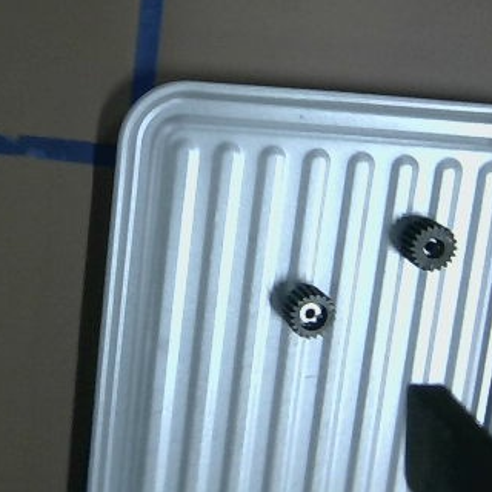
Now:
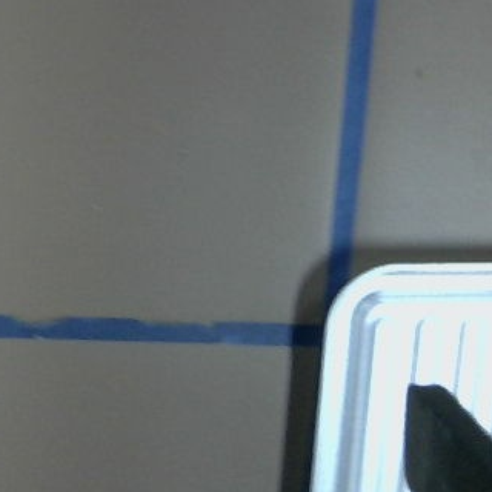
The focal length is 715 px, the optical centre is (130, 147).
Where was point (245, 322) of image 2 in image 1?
[50, 136]
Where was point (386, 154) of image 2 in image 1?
out of view
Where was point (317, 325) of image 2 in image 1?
[113, 143]
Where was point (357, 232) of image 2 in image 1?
[161, 57]
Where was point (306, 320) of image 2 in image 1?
[108, 139]
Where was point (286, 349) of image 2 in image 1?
[89, 168]
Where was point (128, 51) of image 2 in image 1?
out of view
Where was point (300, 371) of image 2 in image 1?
[103, 189]
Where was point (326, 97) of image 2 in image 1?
out of view
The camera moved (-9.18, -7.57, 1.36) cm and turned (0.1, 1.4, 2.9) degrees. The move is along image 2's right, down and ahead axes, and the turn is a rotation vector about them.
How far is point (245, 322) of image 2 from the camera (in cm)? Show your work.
In image 1: (50, 136)
Lens distortion: small
Without the rotation = (50, 136) rotated by (-0.1, -1.4, -2.9) degrees = (32, 142)
Disparity in x = 32 - 245 = -213 px
Pixels from centre = 32 - 130 = -98 px
Depth = (focal length * move right - pixels from centre * move ahead) / disparity = (715 * (-9.18) - (-98) * 1.36) / (-213) = (-6563.7 - (-133.28)) / (-213) = -6430.42 / (-213) = 30.2 cm
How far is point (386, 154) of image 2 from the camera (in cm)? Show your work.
In image 1: out of view, so can't triangulate
Depth by eye: about 29.8 cm
